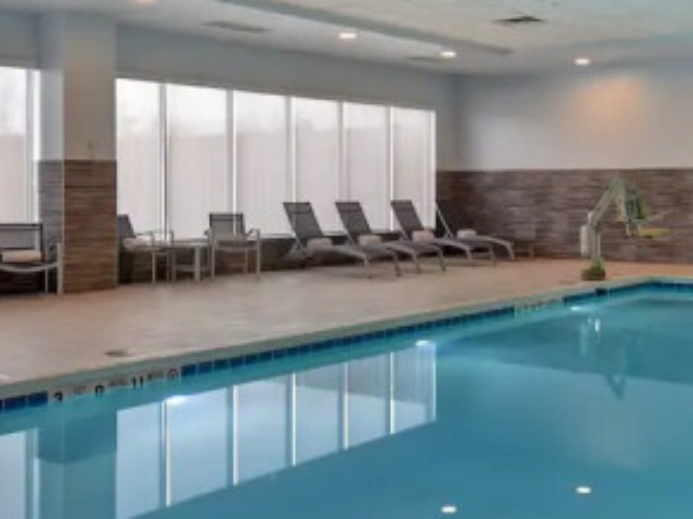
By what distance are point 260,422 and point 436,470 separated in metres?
1.19

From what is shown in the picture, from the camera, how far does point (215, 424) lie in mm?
5372

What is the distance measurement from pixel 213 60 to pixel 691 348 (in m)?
6.25

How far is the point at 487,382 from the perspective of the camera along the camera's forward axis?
6.45m

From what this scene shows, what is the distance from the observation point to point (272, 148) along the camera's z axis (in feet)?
41.1

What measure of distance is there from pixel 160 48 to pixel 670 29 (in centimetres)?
534

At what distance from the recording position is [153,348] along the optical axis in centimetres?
632

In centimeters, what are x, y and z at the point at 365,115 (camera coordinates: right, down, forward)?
(27, -197, 1383)

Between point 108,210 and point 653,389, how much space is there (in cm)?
567

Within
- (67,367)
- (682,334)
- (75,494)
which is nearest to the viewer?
(75,494)

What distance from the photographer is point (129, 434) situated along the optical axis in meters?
5.21

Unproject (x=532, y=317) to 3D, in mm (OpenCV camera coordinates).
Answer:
(1674, 514, 9167)

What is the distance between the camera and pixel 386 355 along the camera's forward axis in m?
7.27

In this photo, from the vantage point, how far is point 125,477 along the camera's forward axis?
4.56m

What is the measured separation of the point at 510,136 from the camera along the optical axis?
1431cm

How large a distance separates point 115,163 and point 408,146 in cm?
561

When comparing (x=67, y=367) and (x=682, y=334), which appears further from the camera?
(x=682, y=334)

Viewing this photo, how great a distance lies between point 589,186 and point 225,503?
10192 millimetres

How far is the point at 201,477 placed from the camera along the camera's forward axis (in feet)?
14.9

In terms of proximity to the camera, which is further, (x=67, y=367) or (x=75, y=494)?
(x=67, y=367)

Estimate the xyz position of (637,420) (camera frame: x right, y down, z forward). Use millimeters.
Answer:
(1557, 853, 5467)

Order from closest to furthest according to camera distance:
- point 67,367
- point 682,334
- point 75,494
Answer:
point 75,494, point 67,367, point 682,334
